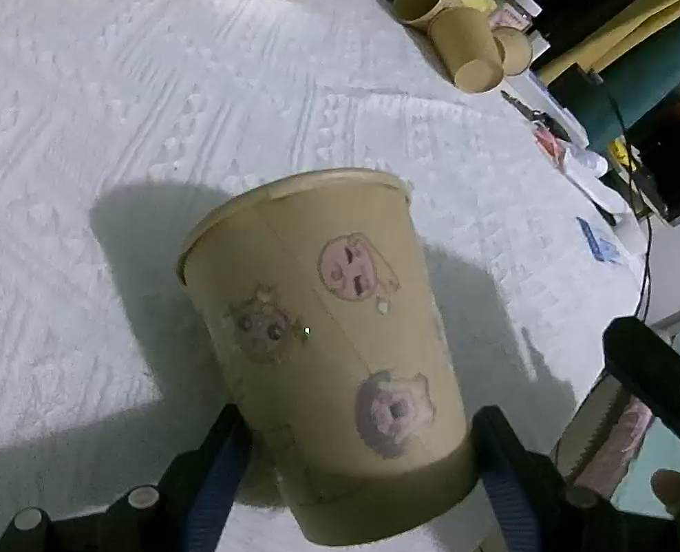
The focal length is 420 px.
The surface at (493, 54) lies at a distance from the surface at (89, 523) of about 455 millimeters.
Depth comparison of the surface at (493, 54) and the surface at (259, 469): the farther is the surface at (493, 54).
The camera depth at the surface at (177, 84) is 186 millimeters.
The depth of the surface at (266, 234) is 107 millimeters.
From the camera's viewpoint, the farther of the surface at (674, 336) and the surface at (89, 523) is the surface at (674, 336).
Going straight from the surface at (381, 254) to the surface at (177, 84) covers 151 millimeters.
From where the picture was taken, the surface at (381, 254) is about 110 millimeters away.
